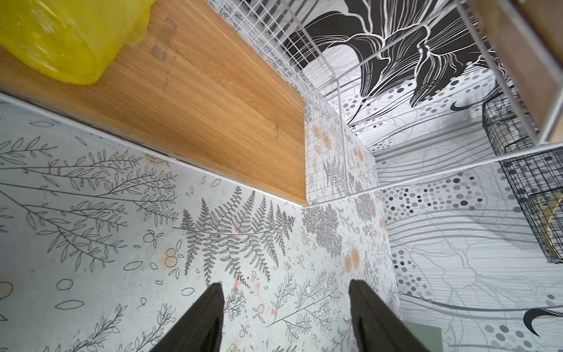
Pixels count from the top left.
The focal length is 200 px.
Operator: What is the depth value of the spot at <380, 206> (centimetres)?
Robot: 62.9 centimetres
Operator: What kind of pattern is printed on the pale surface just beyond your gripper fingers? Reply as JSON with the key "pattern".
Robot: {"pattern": "fern-like leaves and plant sprigs"}
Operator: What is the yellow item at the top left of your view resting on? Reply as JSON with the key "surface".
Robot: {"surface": "brown wooden board"}
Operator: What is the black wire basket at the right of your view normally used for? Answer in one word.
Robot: Storage
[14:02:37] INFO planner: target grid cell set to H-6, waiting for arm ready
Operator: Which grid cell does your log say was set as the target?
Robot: The target grid cell was set to H-6.
